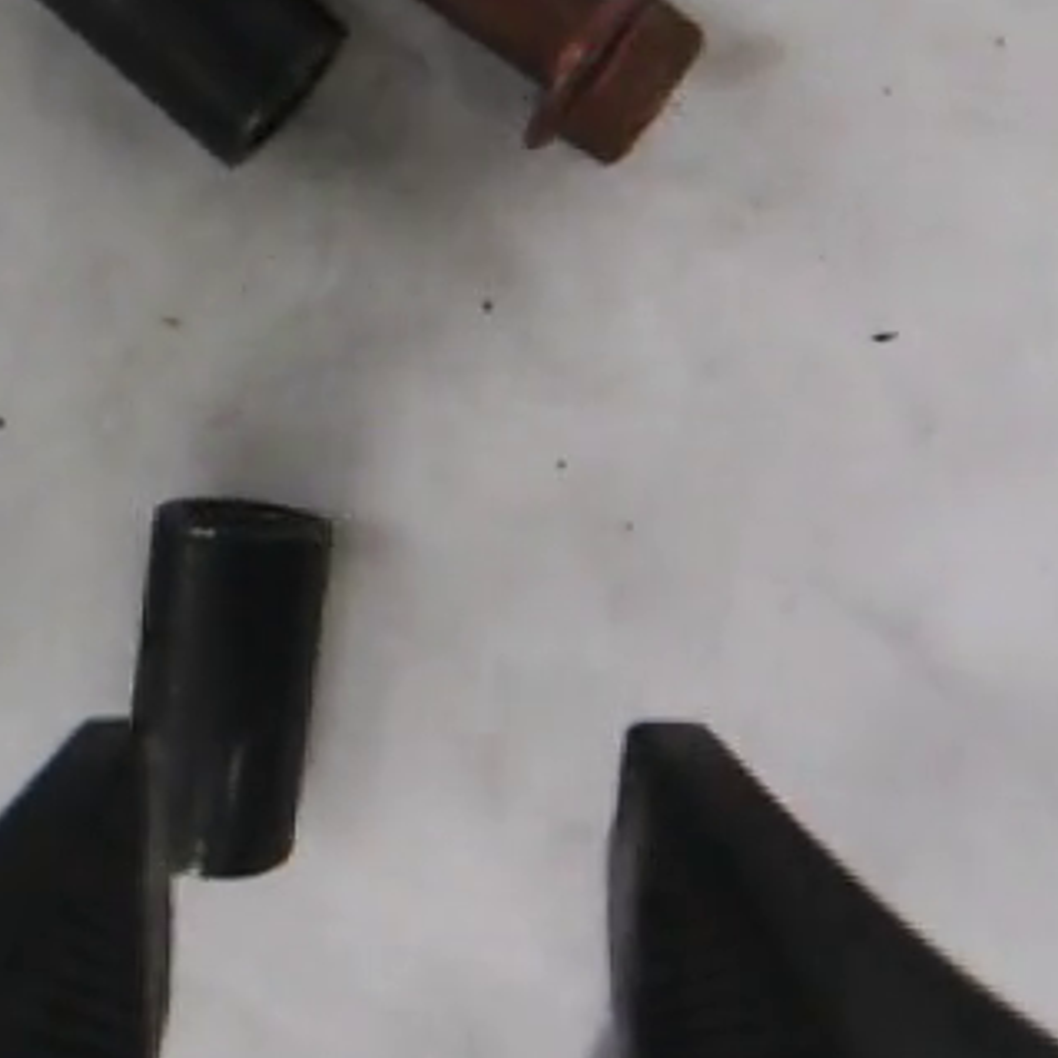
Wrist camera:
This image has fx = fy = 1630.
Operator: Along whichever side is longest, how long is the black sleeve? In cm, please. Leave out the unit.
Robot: 3.6
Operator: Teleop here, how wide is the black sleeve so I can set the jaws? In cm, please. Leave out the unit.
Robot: 1.7
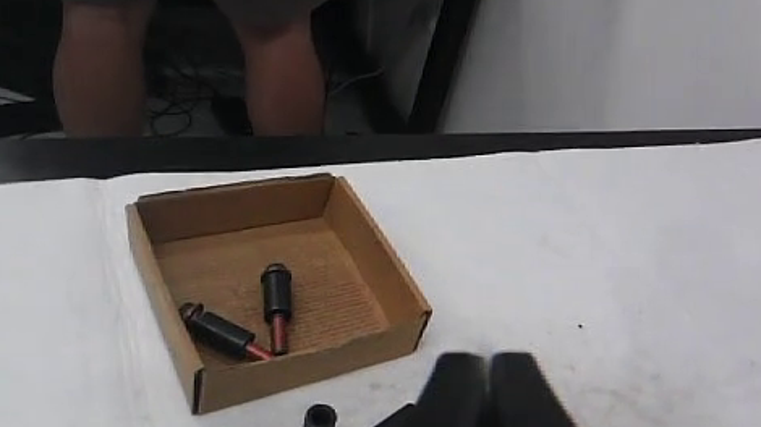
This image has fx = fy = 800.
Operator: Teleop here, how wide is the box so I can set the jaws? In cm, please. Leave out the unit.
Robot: 15.8
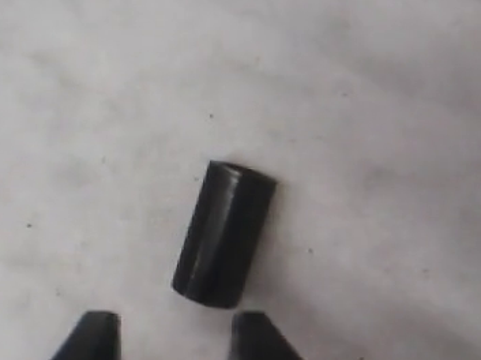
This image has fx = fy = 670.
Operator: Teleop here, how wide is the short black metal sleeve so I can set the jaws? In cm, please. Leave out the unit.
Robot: 1.7
